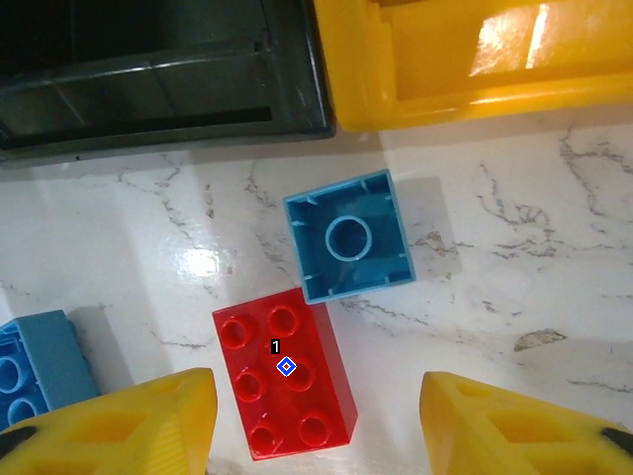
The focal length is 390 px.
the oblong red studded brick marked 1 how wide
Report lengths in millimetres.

34 millimetres

